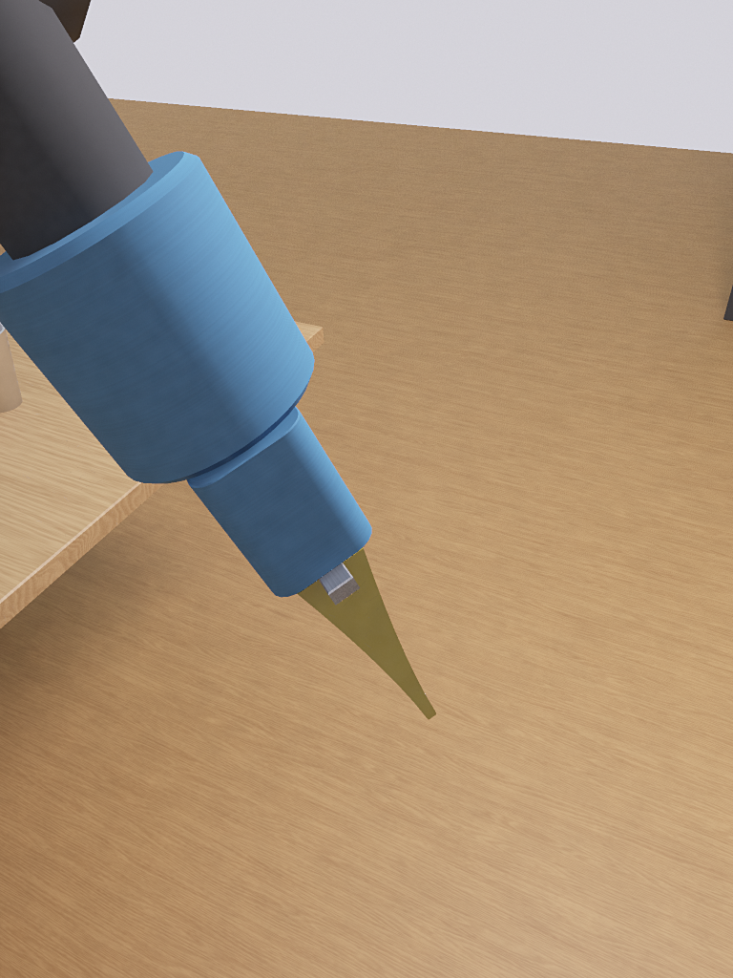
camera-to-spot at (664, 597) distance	1693mm.
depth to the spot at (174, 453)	224mm.
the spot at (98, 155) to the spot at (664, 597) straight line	1692mm.
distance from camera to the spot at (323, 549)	249mm.
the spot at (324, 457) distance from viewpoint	240mm.
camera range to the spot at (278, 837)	1292mm.
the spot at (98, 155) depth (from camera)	197mm.
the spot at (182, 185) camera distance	202mm.
